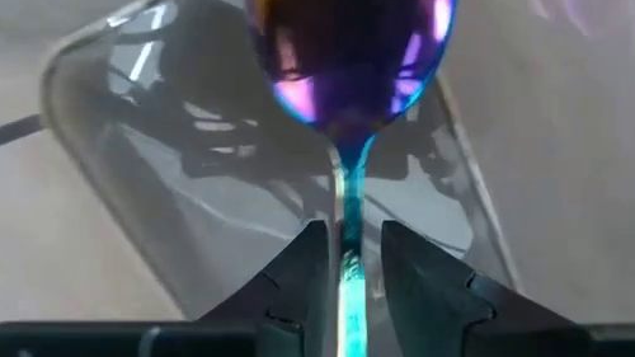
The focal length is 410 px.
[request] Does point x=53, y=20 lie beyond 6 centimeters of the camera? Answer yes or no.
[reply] yes
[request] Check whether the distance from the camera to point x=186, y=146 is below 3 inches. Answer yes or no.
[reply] no
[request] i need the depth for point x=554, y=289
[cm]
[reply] 16.4 centimeters
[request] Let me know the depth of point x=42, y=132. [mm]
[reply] 146 millimeters
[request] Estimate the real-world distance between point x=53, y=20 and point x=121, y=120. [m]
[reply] 0.037 meters
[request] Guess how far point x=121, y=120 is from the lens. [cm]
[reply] 14.4 centimeters
